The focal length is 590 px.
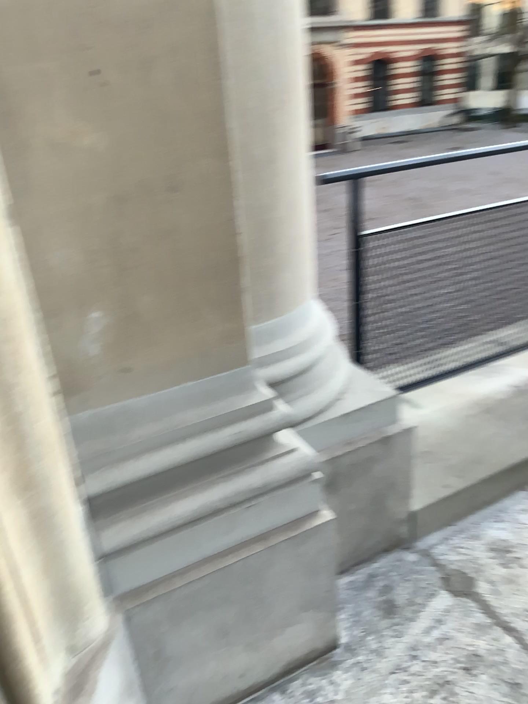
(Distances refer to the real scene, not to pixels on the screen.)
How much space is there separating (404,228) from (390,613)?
123cm

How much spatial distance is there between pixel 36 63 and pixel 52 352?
0.48 metres

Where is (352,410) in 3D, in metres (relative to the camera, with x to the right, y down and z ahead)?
(0.26, 0.19, 1.68)

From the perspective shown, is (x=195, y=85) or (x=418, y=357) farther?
(x=418, y=357)

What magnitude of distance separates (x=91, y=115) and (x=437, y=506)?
62.8 inches

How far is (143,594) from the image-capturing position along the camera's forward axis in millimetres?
1274

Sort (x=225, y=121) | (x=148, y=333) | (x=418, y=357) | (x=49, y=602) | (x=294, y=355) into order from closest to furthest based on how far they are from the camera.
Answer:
(x=49, y=602)
(x=225, y=121)
(x=148, y=333)
(x=294, y=355)
(x=418, y=357)

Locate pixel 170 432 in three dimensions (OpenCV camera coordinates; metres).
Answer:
(-0.20, 0.19, 1.27)

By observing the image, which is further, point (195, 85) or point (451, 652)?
point (451, 652)

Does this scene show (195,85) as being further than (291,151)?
No

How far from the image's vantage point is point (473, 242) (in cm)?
218

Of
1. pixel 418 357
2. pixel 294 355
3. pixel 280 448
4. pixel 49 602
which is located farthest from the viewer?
pixel 418 357

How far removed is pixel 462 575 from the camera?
1845 millimetres

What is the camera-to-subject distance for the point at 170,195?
3.67 feet

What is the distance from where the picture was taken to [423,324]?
7.22ft

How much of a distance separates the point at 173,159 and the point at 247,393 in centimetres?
54

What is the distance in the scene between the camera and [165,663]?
1.38m

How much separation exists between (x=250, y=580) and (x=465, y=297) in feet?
4.57

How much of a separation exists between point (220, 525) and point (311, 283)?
67 cm

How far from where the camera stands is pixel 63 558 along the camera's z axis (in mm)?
1058

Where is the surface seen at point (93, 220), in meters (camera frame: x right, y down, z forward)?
(-0.31, -0.23, 1.08)

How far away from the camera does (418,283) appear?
6.95 ft

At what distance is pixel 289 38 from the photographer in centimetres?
132
